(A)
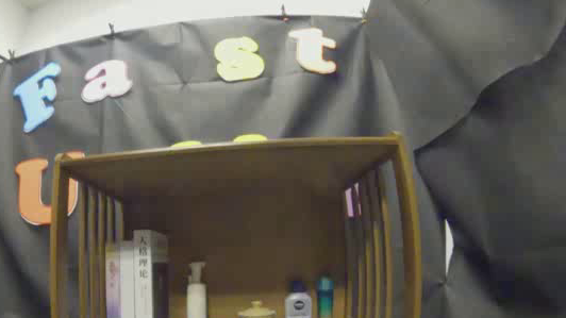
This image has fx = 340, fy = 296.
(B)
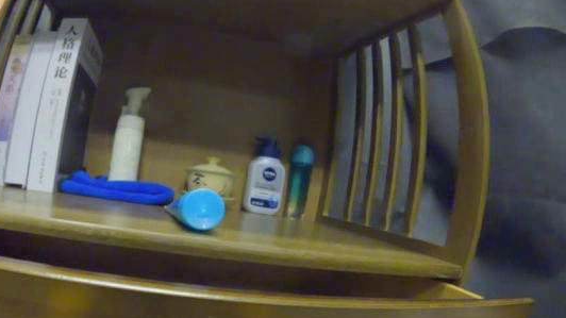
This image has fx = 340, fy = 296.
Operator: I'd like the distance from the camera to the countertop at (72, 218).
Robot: Approximately 0.191m.
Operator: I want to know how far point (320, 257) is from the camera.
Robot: Approximately 0.235m.
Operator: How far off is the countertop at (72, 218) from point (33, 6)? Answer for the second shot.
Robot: Approximately 0.412m.
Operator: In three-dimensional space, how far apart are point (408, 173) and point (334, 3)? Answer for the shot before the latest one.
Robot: Approximately 1.783m.
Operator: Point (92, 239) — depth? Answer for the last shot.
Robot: Approximately 0.178m.
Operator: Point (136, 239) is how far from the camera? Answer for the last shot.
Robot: Approximately 0.188m.
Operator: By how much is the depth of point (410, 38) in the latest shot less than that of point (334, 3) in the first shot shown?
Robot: 1.448m.
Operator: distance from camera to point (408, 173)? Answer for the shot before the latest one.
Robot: Approximately 0.554m.
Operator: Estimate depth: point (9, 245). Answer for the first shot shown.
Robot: Approximately 0.911m.
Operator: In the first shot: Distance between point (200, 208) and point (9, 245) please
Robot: Approximately 0.814m.
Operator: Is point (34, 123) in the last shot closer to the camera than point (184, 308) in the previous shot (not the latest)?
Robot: Yes.
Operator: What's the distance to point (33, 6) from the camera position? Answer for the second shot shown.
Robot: Approximately 0.357m.
